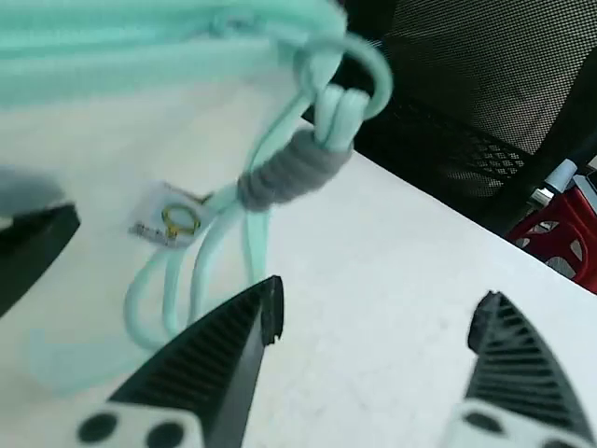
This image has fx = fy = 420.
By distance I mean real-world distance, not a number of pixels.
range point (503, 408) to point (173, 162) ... 396 mm
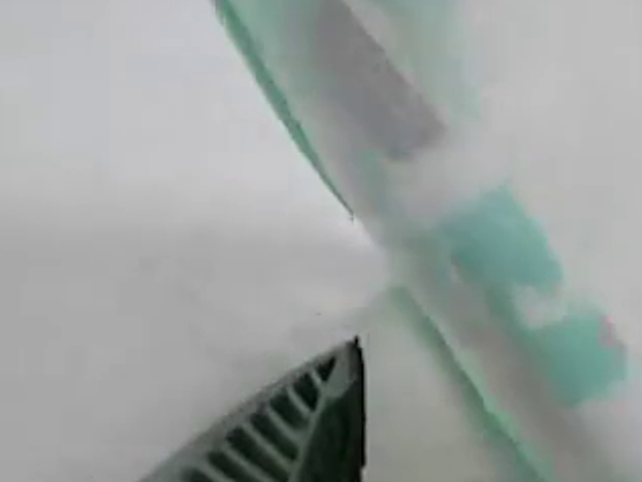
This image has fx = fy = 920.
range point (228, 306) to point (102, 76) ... 114 mm
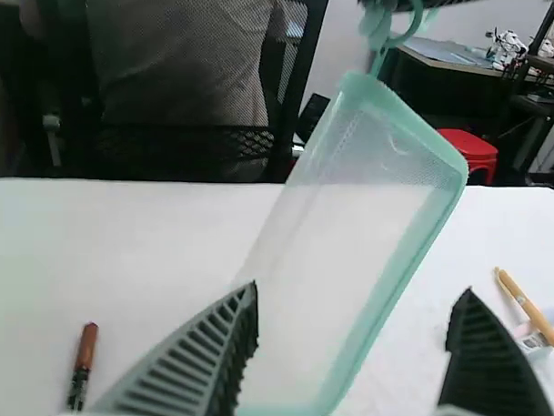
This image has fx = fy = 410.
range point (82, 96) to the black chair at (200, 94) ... 203 mm
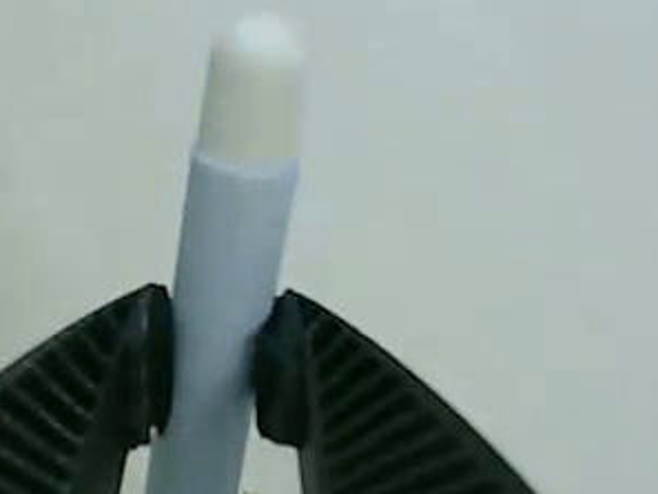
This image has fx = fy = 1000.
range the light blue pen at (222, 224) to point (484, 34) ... 196 mm
